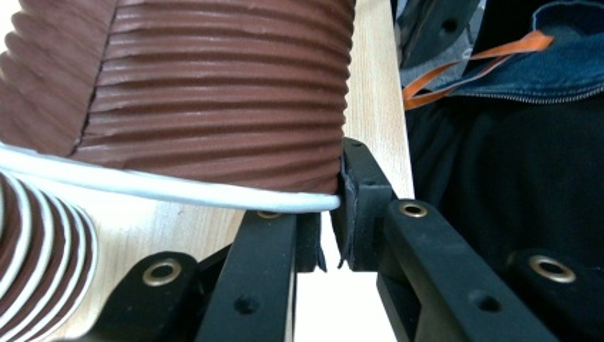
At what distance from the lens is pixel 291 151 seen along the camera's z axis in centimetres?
7.3

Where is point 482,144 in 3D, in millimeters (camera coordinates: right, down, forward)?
(156, -23, 266)

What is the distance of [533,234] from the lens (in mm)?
221

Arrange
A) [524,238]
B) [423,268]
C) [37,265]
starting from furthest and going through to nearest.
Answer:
[524,238], [37,265], [423,268]

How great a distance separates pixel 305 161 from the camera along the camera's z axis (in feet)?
0.252

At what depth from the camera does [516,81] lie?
0.262 meters

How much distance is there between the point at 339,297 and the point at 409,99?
20.6 centimetres

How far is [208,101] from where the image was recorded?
0.200ft

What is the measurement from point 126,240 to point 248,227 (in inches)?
6.27

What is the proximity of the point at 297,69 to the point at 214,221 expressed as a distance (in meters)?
0.153

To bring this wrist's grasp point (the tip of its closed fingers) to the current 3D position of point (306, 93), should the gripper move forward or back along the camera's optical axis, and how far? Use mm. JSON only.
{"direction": "back", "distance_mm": 39}

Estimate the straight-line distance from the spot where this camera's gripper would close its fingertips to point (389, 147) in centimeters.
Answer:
13.4

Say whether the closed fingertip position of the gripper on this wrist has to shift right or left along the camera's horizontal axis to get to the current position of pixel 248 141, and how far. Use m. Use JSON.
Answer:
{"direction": "left", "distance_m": 0.021}

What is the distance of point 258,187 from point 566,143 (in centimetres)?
25.2

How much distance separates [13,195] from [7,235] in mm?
19

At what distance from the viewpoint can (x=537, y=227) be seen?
0.722 feet

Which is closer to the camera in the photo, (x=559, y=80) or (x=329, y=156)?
(x=329, y=156)

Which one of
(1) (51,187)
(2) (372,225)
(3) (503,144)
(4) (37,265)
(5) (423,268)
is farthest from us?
(3) (503,144)

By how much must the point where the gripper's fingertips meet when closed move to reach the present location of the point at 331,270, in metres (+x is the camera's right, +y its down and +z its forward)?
(0.008, 0.060, 0.082)

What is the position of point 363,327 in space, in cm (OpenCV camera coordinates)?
(3.7, 9.3, 18.3)

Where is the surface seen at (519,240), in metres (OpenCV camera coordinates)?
(0.161, 0.051, 0.228)

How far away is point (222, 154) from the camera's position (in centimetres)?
6.4

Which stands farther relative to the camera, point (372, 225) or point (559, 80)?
point (559, 80)

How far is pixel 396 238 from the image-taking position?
0.066m

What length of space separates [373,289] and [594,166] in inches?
6.70

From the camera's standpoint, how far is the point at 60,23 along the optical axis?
5.7cm

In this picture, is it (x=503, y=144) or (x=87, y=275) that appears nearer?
(x=87, y=275)
